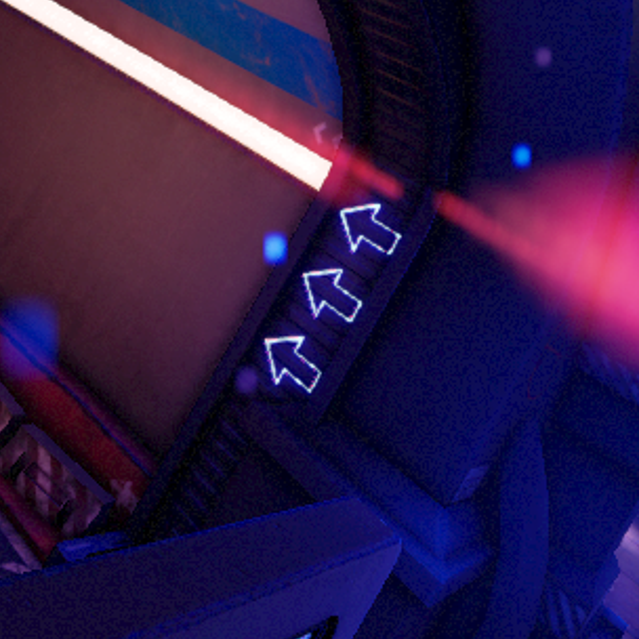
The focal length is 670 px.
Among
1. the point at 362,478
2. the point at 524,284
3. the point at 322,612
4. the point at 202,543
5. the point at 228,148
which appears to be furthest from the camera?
the point at 228,148

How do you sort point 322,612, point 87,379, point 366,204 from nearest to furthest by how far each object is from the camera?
point 322,612, point 366,204, point 87,379

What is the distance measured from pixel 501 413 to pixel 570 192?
3.68 metres

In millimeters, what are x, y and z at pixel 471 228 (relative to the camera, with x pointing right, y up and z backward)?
(2637, 1588, -11200)

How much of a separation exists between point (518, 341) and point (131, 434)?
28.9 ft

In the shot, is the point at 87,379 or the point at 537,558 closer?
the point at 537,558

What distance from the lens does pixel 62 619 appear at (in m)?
1.67

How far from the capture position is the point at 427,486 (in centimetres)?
1137

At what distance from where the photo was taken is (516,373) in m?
10.7

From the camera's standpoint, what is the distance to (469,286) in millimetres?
11248

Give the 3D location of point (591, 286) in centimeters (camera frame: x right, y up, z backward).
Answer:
(471, 57, -1115)

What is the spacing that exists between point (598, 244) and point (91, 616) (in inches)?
393

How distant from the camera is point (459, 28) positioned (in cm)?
893

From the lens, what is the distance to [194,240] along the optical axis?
15370 mm

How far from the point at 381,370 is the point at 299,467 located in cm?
205

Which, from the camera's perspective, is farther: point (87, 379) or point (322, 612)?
point (87, 379)

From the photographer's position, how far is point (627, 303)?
11.2 metres

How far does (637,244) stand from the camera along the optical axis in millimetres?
10377

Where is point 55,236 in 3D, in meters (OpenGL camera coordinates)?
(-6.21, 2.16, -17.18)

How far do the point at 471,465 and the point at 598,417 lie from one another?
353 centimetres

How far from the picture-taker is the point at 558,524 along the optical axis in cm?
1368

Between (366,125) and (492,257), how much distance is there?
3.46 meters

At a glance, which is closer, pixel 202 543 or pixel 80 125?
pixel 202 543
